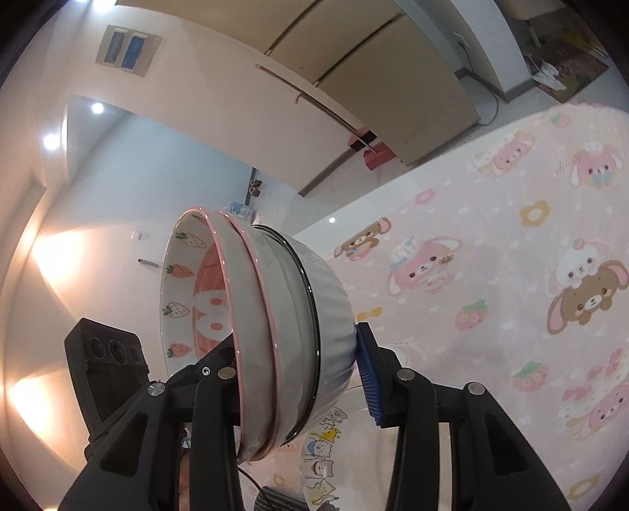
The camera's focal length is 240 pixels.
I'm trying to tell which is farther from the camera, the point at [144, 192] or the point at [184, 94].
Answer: It's the point at [144, 192].
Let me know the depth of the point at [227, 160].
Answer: That's 10 feet.
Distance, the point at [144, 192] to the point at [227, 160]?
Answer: Just about 4 feet.
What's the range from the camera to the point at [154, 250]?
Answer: The point at [154, 250] sits about 7 feet away.
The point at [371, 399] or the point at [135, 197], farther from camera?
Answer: The point at [135, 197] is the more distant one.
